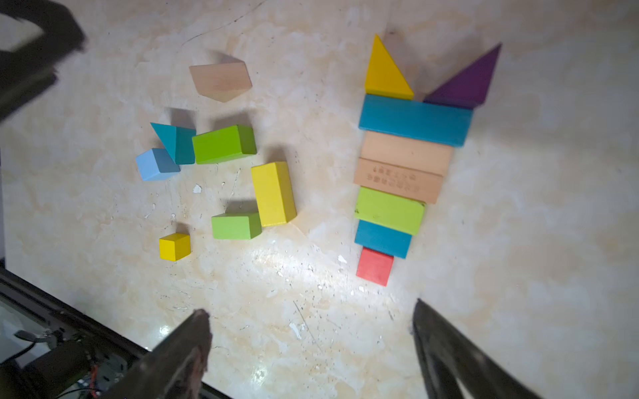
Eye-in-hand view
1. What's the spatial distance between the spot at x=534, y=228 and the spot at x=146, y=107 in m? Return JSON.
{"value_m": 0.449}
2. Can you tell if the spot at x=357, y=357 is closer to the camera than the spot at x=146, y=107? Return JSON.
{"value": true}
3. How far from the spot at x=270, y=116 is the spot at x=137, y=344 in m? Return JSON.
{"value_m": 0.404}
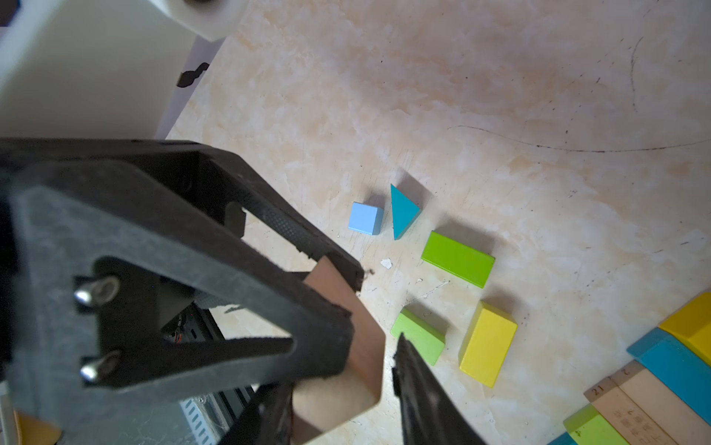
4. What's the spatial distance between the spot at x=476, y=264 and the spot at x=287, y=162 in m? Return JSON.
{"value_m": 0.268}
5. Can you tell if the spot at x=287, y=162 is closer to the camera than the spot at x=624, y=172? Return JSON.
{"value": false}
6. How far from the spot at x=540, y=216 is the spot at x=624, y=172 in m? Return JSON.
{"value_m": 0.073}
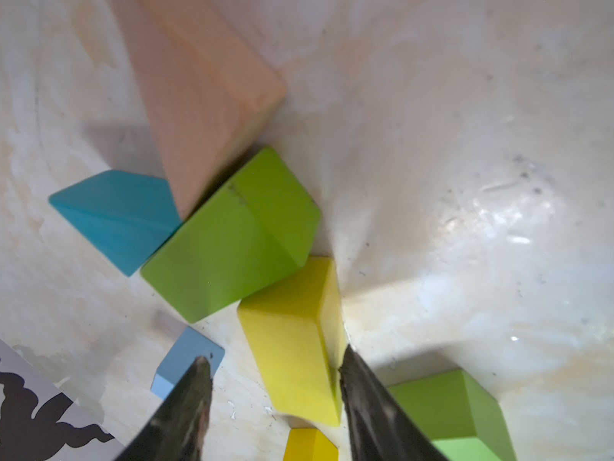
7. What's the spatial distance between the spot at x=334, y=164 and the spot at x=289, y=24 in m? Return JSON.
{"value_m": 0.038}
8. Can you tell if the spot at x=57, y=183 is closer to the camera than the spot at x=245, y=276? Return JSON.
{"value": false}
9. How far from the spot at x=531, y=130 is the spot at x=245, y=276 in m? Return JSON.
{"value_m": 0.082}
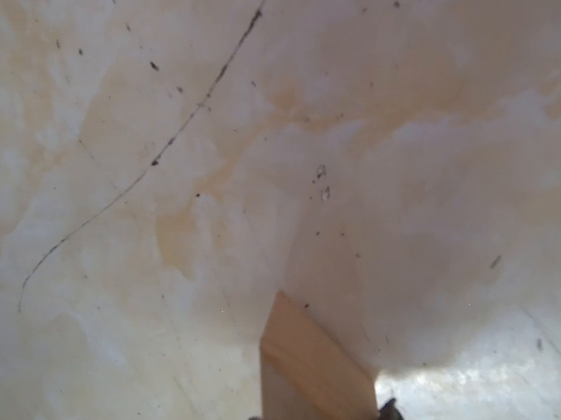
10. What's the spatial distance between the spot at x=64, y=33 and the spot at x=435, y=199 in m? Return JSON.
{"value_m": 0.114}
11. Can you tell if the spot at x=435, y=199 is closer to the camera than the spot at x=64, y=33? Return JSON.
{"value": true}
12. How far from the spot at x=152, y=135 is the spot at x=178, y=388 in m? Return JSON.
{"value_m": 0.082}
